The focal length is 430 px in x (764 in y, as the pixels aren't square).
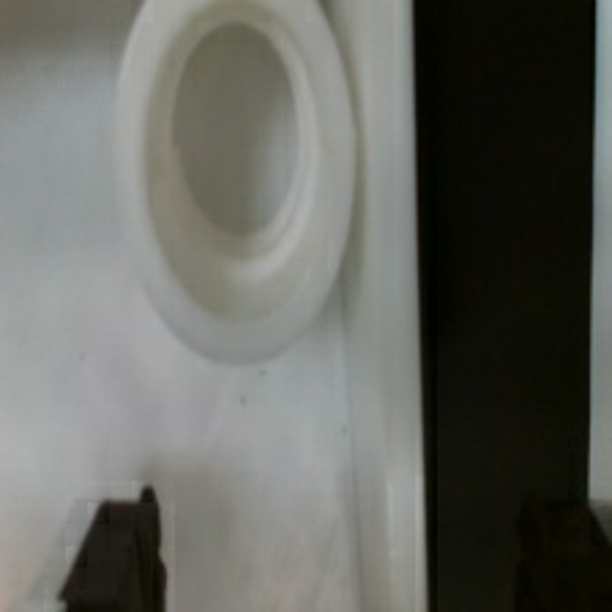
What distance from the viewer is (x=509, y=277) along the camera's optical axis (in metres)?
0.092

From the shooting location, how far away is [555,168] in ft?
0.294

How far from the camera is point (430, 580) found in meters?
0.104

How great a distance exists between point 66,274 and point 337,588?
7.4cm

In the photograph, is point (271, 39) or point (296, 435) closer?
point (271, 39)

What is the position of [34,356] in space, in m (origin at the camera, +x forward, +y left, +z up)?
(0.087, 0.055, -0.006)

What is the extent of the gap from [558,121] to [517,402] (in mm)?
35

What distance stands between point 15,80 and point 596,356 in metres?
0.130

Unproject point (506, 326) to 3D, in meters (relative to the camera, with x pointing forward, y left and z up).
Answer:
(0.094, -0.043, -0.003)

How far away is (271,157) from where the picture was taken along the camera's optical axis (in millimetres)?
87

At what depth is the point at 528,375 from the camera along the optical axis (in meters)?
0.097

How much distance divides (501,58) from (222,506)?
0.261 ft

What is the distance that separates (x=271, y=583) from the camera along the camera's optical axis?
4.14 inches

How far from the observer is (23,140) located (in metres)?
0.080

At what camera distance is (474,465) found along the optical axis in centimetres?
9.9

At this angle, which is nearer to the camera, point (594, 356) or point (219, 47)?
point (219, 47)

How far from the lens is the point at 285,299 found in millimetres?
72

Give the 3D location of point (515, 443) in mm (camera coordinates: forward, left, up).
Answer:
(99, -47, -18)
